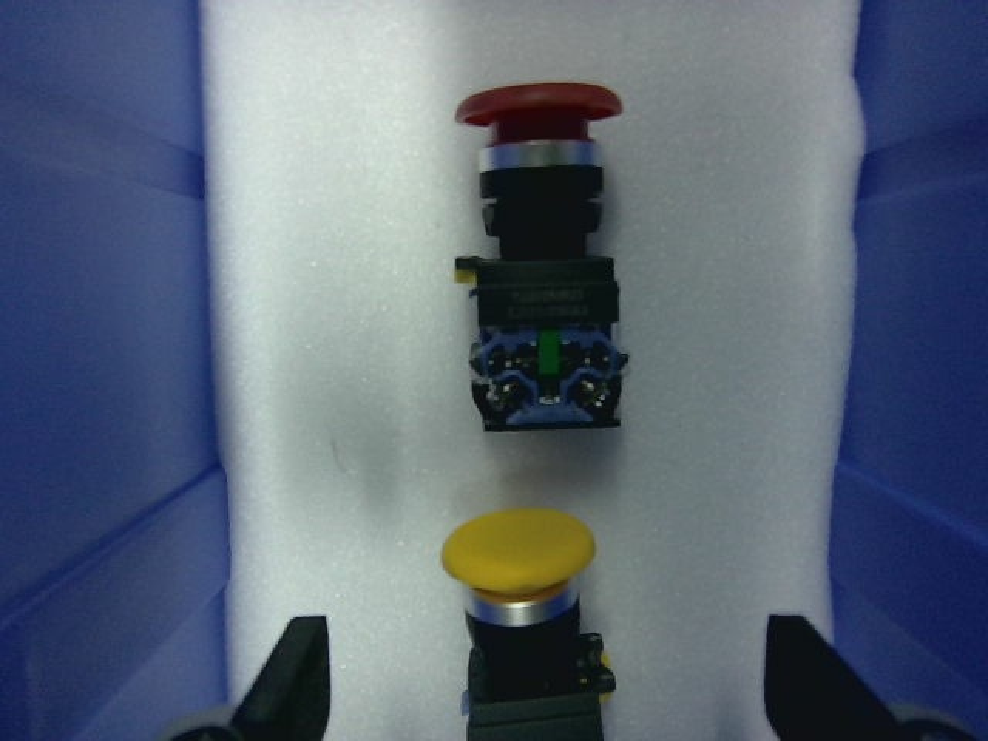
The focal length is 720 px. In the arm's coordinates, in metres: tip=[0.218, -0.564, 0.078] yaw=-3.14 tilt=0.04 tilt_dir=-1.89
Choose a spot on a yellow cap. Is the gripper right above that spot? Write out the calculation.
Yellow cap: at (513, 551)
Where the gripper would land: (550, 611)
Error right in the picture ≈ -0.009 m
Error up in the picture ≈ 0.013 m
Picture right, in the arm's axes = (cos(yaw), sin(yaw)) = (cos(-3.14), sin(-3.14)) = (-1.000, -0.002)
Picture up, in the arm's axes = (-sin(yaw), cos(yaw)) = (0.002, -1.000)
Move = error right × picture right + error up × picture up = -0.009 × (-1.000, -0.002) + 0.013 × (0.002, -1.000) = (0.009, -0.013) m
Goal = tip + move = (0.218, -0.564) + (0.009, -0.013) = (0.227, -0.577) m
Distance to move = √(0.009² + (-0.013)²) = 0.016 m
Lined up (within 0.02 m)? 0.016 < 0.02, so yes
